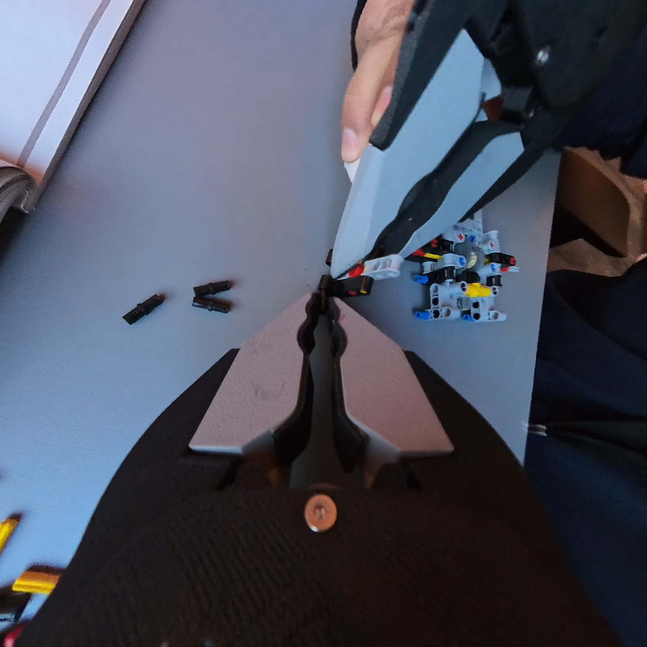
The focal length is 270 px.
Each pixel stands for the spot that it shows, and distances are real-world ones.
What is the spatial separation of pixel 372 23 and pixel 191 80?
0.091m

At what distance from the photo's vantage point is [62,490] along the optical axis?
10.2cm

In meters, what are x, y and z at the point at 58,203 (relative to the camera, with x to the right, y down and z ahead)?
(-0.108, -0.049, 0.111)

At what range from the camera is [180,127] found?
13.3 centimetres

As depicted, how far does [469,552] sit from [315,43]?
9.92 inches

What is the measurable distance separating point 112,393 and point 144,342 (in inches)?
0.92

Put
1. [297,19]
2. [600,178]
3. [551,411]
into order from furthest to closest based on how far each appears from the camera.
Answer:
1. [600,178]
2. [551,411]
3. [297,19]

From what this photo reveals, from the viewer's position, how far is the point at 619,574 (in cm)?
17.4

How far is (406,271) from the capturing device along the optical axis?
0.184 m

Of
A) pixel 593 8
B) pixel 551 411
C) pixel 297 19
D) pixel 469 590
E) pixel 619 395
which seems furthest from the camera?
pixel 551 411

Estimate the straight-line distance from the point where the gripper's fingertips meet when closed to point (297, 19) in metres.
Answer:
0.175

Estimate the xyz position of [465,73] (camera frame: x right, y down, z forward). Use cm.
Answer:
(5.0, -8.8, 9.6)

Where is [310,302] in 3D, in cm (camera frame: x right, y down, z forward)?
(-0.6, -0.9, 12.3)

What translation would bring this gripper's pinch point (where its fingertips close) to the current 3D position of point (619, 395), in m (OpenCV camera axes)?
(0.207, 0.065, 0.037)

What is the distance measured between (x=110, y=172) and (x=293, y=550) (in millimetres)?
156

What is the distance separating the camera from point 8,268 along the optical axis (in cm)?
10.2

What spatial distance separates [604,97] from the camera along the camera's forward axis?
0.702 ft

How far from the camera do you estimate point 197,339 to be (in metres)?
0.127

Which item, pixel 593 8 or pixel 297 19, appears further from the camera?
pixel 297 19

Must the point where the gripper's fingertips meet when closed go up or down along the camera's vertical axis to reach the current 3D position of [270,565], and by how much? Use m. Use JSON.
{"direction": "down", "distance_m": 0.054}

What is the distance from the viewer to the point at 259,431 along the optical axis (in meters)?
0.068

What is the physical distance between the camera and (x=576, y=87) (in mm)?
109

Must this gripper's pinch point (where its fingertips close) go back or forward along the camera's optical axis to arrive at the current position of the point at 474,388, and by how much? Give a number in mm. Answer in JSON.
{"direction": "forward", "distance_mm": 48}

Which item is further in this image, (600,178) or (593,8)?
(600,178)

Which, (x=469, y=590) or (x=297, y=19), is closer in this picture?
(x=469, y=590)

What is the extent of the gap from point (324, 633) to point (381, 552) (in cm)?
1.3

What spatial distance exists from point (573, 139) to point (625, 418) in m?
0.243
